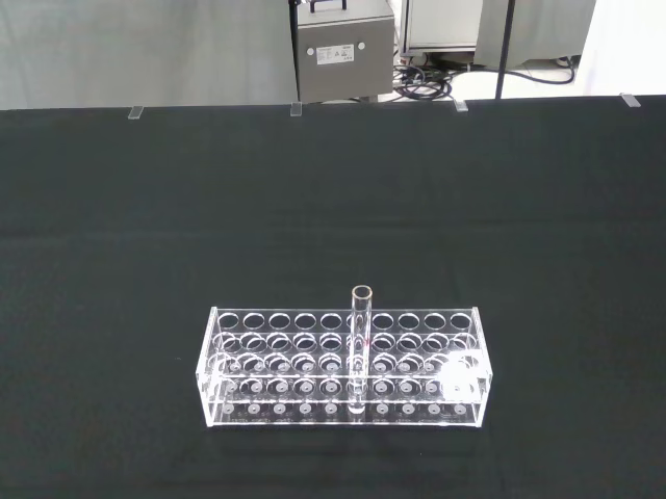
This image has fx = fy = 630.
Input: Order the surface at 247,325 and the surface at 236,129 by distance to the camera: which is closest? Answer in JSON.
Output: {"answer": "surface at 247,325"}
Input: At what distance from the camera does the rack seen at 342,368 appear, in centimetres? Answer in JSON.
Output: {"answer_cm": 56.1}
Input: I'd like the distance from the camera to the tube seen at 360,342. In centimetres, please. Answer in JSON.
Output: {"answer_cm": 53.3}
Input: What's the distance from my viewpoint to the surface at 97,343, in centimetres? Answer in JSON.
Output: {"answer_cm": 66.4}
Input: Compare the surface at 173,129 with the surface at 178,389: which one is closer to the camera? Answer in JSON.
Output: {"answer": "surface at 178,389"}
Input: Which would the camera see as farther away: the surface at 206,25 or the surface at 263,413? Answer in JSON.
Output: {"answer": "surface at 206,25"}
